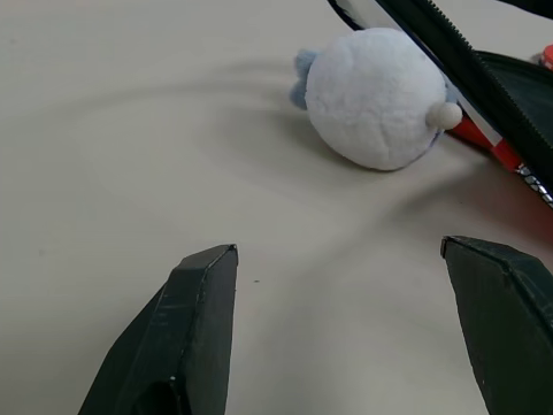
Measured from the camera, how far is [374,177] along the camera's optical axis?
0.220 metres

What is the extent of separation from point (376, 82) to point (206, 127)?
9.4cm

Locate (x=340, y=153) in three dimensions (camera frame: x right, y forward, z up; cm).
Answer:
(3.1, 21.9, 2.6)

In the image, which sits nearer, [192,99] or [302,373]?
[302,373]

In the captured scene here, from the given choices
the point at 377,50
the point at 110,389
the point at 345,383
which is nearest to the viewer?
the point at 110,389

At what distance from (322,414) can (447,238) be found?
0.059 meters

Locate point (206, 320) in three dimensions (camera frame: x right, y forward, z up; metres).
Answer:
(-0.011, 0.075, -0.019)

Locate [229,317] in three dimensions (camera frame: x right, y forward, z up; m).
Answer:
(-0.010, 0.099, -0.024)

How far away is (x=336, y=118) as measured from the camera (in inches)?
8.07

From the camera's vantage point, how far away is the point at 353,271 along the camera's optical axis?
6.73 inches

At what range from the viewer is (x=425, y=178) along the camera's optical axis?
0.738 ft

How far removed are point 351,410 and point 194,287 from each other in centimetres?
7.4

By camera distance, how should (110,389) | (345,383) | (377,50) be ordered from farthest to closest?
(377,50) > (345,383) > (110,389)

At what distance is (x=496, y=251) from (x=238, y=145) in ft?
0.542

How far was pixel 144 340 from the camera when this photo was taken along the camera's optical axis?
6.8 cm

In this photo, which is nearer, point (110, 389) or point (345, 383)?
point (110, 389)

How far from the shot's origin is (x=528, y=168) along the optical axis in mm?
128

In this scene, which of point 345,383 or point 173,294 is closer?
point 173,294

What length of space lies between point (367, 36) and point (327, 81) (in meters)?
0.027

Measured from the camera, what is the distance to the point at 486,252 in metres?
0.085

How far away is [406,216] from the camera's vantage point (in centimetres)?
20.1

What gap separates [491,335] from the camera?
80 mm

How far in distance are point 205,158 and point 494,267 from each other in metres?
0.163
